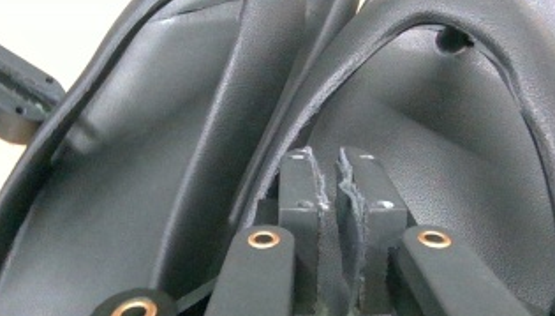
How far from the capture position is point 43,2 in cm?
26.5

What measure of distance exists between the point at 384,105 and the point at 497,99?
42 millimetres

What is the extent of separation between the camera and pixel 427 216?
4.88 inches

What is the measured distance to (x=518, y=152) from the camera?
127 mm

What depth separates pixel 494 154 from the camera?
130mm

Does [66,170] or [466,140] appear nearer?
[466,140]

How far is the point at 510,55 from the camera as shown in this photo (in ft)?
0.288

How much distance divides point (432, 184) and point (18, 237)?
16.2 centimetres

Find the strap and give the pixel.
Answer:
(543, 147)

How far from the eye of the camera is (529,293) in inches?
3.93

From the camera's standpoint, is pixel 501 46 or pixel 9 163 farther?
pixel 9 163

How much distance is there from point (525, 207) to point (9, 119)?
0.613ft

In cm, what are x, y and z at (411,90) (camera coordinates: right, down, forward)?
(5.6, -2.8, 15.8)

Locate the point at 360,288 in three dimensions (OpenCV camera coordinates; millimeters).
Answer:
(18, 28, 80)

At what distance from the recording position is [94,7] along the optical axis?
24.7 centimetres

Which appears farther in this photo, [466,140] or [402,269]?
[466,140]

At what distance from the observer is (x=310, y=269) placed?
0.078m
